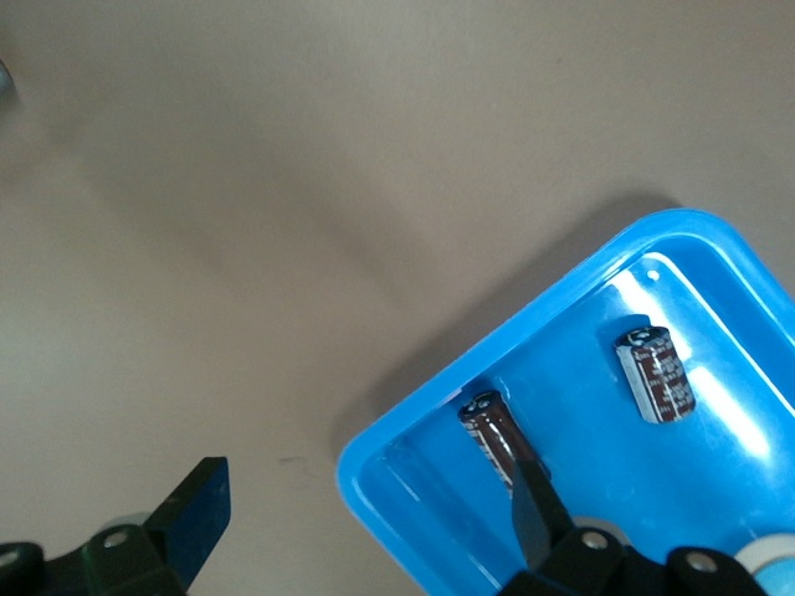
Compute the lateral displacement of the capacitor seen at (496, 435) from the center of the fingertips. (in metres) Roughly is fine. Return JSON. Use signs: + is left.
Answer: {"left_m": -0.06}
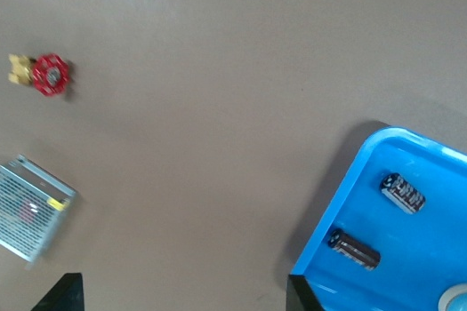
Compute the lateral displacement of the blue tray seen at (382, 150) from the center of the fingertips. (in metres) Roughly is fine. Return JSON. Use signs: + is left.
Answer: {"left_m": -0.23}
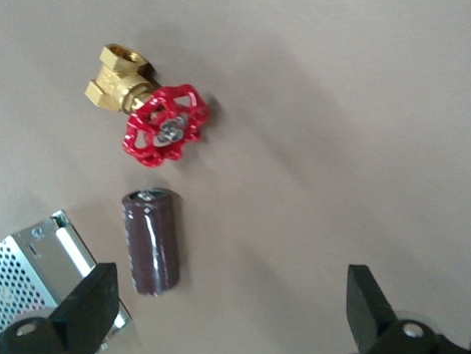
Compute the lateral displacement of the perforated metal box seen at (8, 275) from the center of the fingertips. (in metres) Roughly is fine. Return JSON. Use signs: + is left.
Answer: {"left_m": 0.16}
